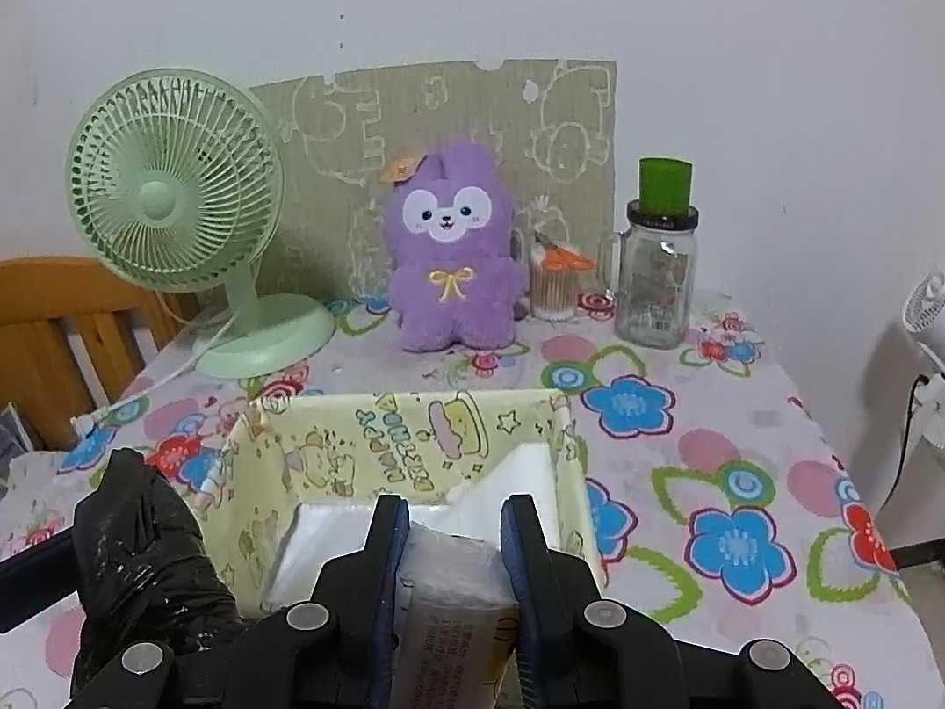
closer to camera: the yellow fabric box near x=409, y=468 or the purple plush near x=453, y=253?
The yellow fabric box is closest.
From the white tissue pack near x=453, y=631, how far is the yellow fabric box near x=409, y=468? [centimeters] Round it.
Around 25 centimeters, point to point.
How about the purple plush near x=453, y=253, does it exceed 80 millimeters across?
Yes
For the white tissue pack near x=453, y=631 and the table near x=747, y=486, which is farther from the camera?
The table is further away.
